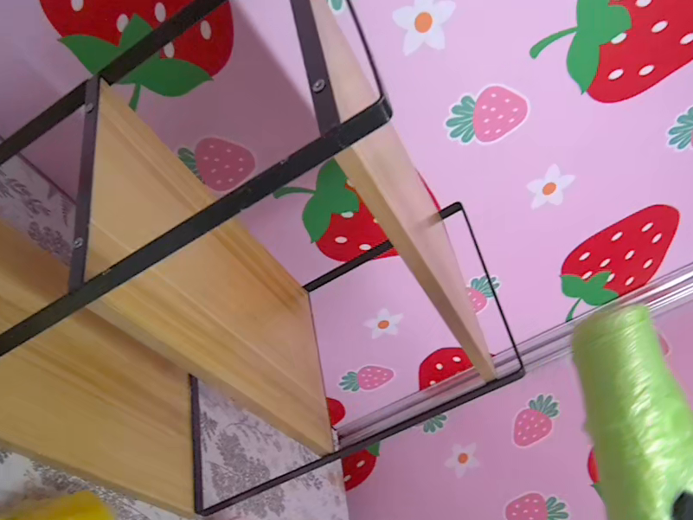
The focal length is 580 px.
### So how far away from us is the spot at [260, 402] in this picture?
17.5 in

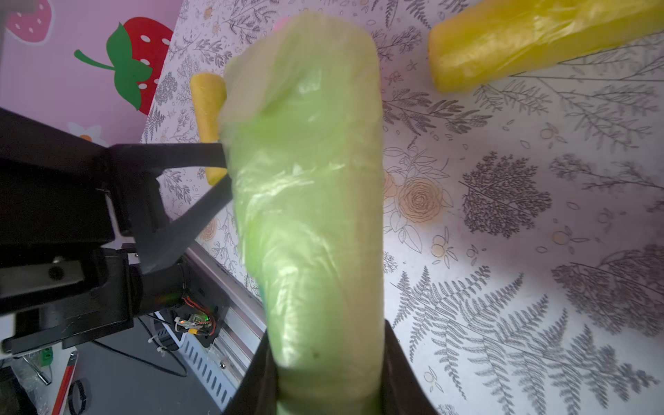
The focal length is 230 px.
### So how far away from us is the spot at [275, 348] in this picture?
2.9 in

